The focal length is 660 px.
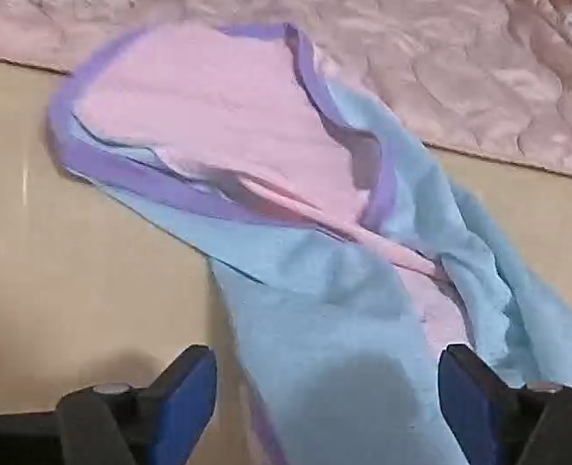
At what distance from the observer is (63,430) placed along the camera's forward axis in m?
0.087

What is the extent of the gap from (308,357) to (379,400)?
0.029 meters

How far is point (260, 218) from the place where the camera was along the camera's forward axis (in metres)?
0.273

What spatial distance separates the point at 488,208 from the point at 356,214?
0.278 feet

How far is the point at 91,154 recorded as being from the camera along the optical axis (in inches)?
10.67

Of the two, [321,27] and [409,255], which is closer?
[409,255]

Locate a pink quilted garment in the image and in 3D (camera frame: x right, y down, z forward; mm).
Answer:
(417, 21), at (102, -164, 490)

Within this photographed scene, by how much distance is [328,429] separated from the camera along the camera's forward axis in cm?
20.5

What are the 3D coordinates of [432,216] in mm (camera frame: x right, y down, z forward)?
(67, -7, 299)

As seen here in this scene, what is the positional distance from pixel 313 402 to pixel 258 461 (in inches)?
1.13

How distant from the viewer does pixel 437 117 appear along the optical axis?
376 millimetres

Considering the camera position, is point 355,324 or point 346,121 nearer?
point 355,324

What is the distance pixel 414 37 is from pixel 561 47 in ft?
0.489

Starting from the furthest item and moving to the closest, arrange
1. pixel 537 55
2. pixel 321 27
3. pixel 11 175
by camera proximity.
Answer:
1. pixel 537 55
2. pixel 321 27
3. pixel 11 175

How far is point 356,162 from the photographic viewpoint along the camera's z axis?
32.5 cm

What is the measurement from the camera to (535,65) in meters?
0.492

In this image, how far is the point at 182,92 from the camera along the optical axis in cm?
32.4

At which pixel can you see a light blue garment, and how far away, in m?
[330, 250], 0.269 m

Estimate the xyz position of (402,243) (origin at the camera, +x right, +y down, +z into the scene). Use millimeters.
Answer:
(50, 5, 282)
